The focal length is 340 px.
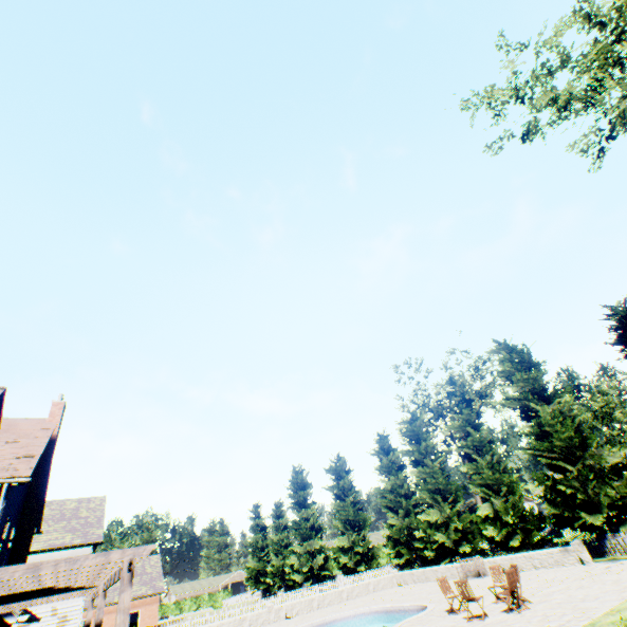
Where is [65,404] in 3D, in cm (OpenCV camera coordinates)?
(-1369, 504, 1843)

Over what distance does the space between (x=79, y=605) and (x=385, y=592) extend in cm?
2165

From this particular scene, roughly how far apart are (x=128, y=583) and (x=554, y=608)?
1291 cm

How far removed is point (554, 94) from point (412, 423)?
25202 millimetres

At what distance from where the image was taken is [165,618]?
202 ft

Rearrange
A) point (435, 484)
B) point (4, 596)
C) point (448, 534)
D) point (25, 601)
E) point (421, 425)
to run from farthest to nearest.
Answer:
point (421, 425)
point (435, 484)
point (448, 534)
point (25, 601)
point (4, 596)

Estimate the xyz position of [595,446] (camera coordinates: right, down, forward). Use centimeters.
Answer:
(1707, 809, 2054)

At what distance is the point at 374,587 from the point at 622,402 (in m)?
61.3

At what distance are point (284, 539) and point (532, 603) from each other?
4027 cm

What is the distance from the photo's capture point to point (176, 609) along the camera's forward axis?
7225cm

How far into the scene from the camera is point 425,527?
26.2 m

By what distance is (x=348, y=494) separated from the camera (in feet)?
118

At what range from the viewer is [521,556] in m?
19.7

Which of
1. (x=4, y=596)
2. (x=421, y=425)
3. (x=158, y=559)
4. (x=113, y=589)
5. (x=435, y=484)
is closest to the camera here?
(x=4, y=596)

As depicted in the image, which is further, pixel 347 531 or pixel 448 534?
pixel 347 531

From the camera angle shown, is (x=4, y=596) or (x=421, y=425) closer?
(x=4, y=596)

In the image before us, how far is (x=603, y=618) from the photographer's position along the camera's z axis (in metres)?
8.99

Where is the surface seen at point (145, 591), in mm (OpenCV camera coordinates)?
(-20241, 33553, 40115)

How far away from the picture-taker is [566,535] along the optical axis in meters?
39.7

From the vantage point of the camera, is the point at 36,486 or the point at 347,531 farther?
the point at 347,531

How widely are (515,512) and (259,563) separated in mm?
41178

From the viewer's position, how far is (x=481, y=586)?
57.7 ft

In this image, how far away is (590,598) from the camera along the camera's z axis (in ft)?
35.3
